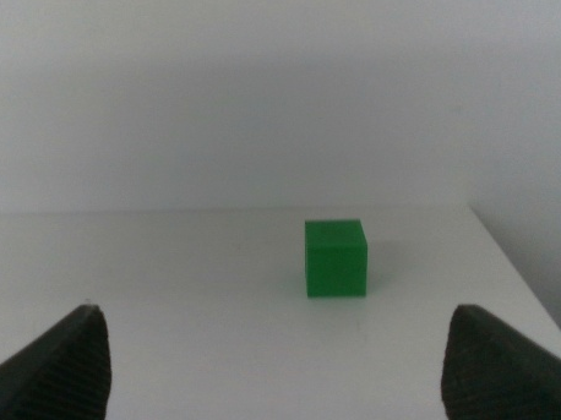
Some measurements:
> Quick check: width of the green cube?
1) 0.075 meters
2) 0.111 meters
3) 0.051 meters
3
